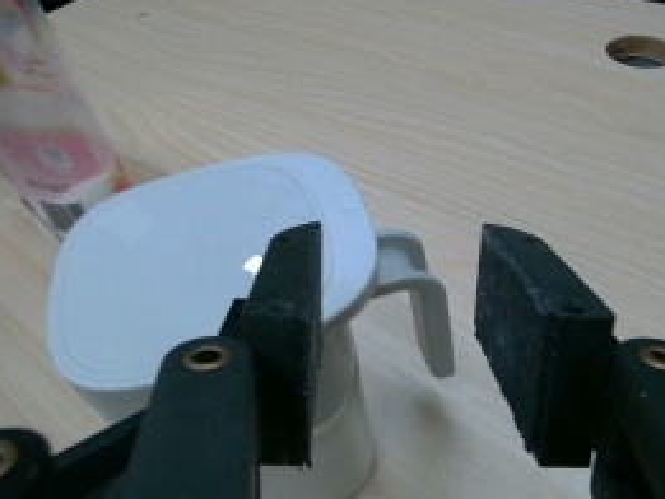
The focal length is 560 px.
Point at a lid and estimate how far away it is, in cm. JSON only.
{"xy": [161, 253], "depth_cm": 15.3}
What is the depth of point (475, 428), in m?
0.223
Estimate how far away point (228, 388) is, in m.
0.063
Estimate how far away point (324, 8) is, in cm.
51.5
